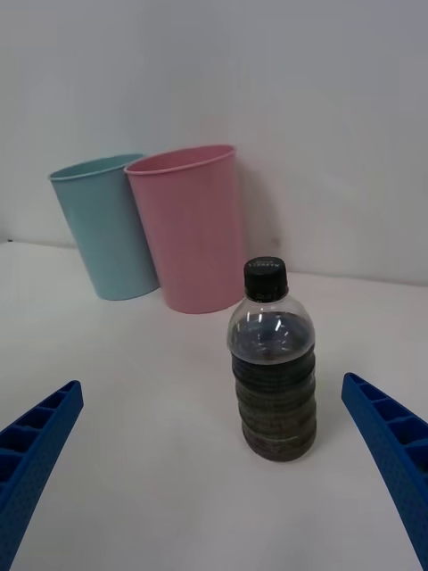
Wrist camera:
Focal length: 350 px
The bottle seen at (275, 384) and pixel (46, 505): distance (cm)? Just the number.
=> 23.6
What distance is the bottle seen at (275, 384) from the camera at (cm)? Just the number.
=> 26.3
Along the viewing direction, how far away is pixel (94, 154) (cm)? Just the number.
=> 70.1
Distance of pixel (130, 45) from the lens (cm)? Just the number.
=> 54.7
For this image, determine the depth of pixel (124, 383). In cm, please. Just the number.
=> 43.3
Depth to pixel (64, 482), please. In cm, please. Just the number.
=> 32.8
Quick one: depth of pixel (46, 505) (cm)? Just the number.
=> 31.1
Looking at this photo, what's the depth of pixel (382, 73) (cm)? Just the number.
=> 41.5
